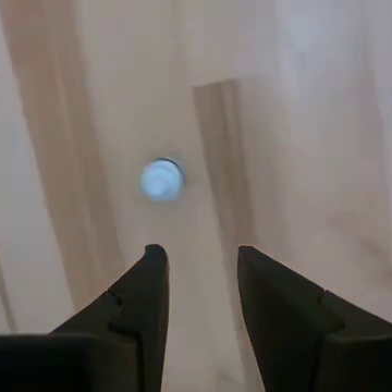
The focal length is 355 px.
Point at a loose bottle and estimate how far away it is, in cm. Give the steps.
Location: (162, 181)
Edge pixels: (162, 157), (162, 201)
Apparent span = 201 - 157 = 44 px
Physical span ≈ 2.0 cm
Distance = focal length * physical span / apparent span = 355 * 2.0 / 44 = 16.1 cm
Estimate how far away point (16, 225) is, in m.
0.20
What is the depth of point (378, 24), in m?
0.17
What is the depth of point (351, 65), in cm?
16.9
